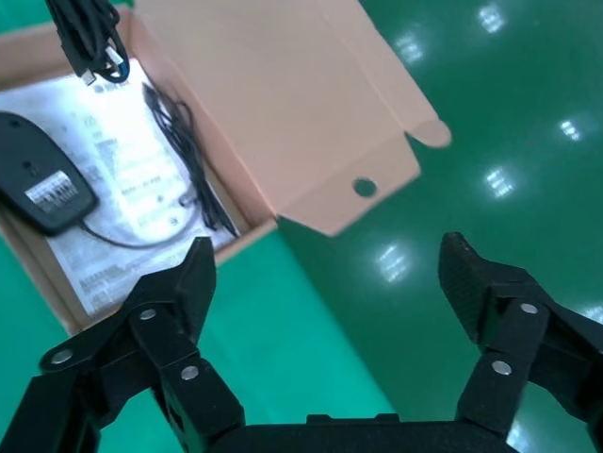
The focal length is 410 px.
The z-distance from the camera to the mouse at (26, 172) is 12.4 in.
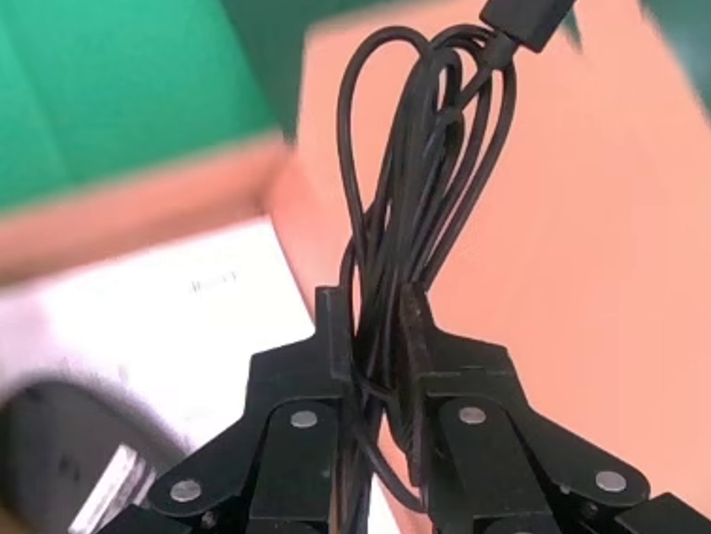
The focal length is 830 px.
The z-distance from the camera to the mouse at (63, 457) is 11.8 in.
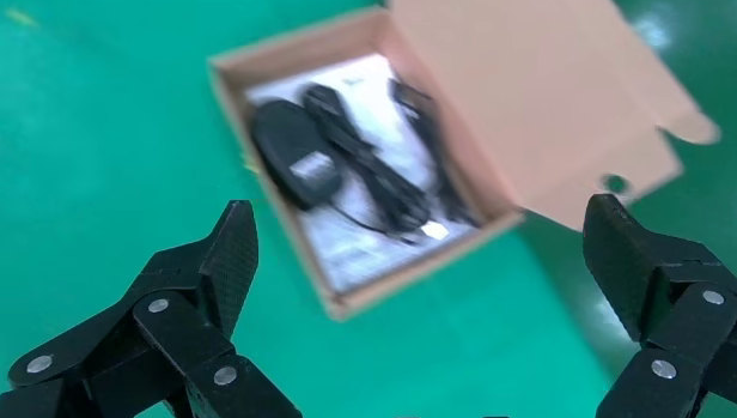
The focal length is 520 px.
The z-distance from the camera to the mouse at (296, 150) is 17.6 in.
